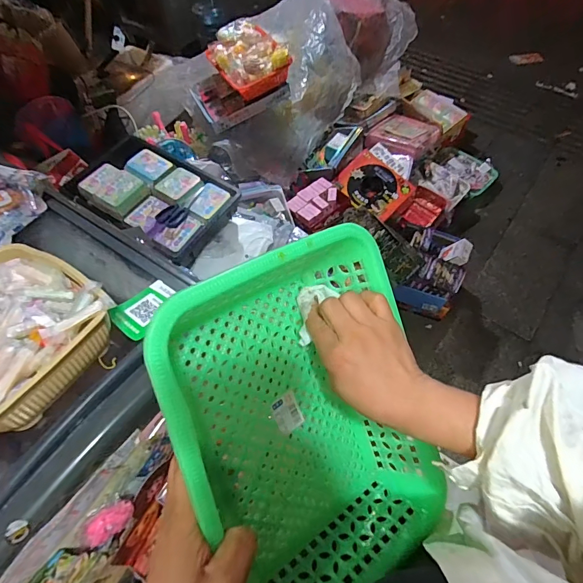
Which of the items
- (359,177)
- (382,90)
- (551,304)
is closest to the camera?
(359,177)

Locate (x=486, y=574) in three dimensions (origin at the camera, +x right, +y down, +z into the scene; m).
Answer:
(0.105, 0.153, 0.210)

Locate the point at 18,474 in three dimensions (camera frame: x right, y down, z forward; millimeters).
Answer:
(-361, 241, 515)

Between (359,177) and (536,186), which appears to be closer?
(359,177)

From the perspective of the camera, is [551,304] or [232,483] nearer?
[232,483]

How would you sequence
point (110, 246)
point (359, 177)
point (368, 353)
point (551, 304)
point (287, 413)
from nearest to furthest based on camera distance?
1. point (368, 353)
2. point (287, 413)
3. point (110, 246)
4. point (359, 177)
5. point (551, 304)

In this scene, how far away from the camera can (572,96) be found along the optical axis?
7.080ft

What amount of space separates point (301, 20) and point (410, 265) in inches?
41.75

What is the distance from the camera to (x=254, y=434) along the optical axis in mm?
357

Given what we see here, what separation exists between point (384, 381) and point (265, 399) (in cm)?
11.2

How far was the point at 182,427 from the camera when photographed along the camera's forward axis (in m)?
0.245

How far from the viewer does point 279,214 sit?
4.469ft

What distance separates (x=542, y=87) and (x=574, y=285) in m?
1.298

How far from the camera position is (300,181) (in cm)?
148.1

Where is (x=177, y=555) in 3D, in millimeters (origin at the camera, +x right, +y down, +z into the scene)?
(-72, 166, 246)

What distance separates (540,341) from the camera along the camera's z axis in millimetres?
1530

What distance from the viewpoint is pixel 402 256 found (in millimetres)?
1285

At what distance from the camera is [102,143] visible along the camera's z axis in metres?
1.384

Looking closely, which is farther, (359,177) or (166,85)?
(166,85)

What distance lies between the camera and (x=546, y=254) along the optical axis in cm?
167.9

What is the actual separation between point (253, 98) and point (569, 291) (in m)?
1.480

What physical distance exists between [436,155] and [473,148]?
0.321 meters

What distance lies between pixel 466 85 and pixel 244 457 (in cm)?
261.7
